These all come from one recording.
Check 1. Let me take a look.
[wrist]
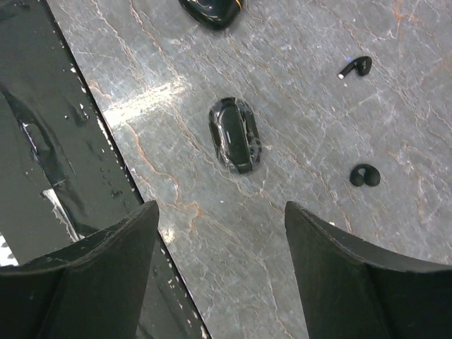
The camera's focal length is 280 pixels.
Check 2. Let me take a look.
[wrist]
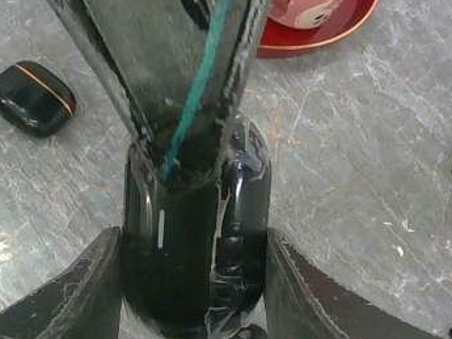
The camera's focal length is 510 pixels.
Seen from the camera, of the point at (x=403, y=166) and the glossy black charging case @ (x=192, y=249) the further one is the point at (x=403, y=166).
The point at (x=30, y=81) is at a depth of 0.331 m.
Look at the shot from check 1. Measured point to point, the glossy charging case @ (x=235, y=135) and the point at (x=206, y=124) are 0.035 m apart.
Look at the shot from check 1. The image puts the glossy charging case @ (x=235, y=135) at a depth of 0.229 m.
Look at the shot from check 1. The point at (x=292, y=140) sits 0.260 m from the camera.
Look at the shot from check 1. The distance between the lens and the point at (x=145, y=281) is 0.127 m.
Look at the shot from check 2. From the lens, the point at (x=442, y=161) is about 0.466 m away.
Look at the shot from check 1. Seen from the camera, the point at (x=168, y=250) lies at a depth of 0.251 m.
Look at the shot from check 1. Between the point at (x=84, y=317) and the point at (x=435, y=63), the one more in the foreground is the point at (x=84, y=317).
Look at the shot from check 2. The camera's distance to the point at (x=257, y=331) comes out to 0.334 m.
